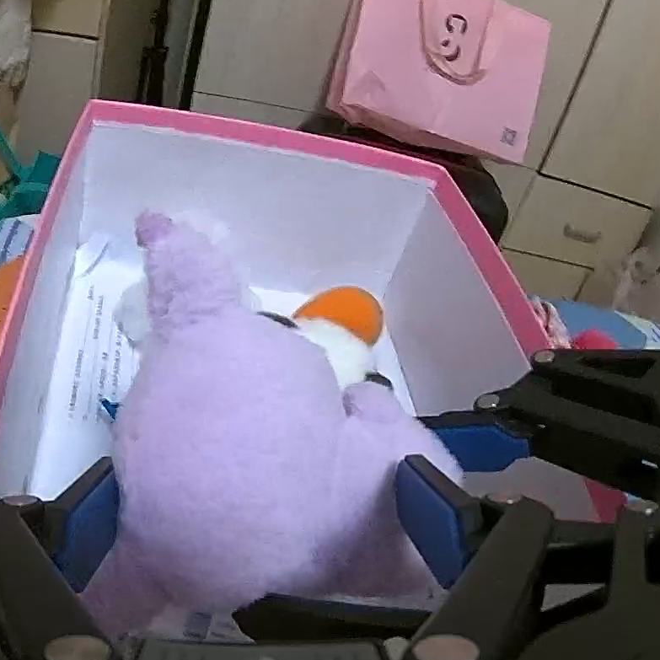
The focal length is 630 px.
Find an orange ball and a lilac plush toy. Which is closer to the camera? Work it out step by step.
Orange ball: pixel (356, 307), depth: about 34.3 cm
Lilac plush toy: pixel (257, 481), depth: about 12.9 cm
Compare the depths: 12.9 < 34.3
Closer: lilac plush toy
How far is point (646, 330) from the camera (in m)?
0.49
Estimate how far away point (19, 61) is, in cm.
102.3
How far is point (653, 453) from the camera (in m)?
0.13
